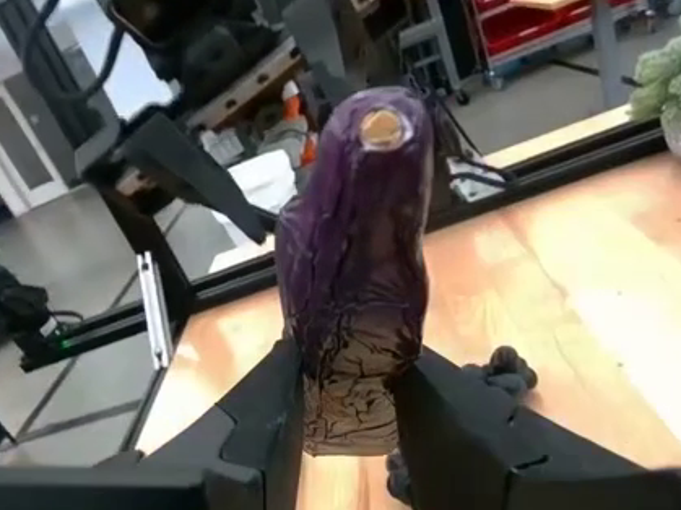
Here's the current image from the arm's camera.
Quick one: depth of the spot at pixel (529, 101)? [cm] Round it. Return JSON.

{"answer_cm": 344}

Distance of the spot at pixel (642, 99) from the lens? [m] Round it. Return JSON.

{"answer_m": 0.56}

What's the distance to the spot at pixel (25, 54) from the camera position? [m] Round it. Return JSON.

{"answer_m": 0.53}

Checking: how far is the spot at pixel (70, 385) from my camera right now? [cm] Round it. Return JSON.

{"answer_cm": 252}

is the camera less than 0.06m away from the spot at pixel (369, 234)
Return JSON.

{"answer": false}

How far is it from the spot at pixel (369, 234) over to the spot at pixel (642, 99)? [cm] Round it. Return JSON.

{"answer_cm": 58}

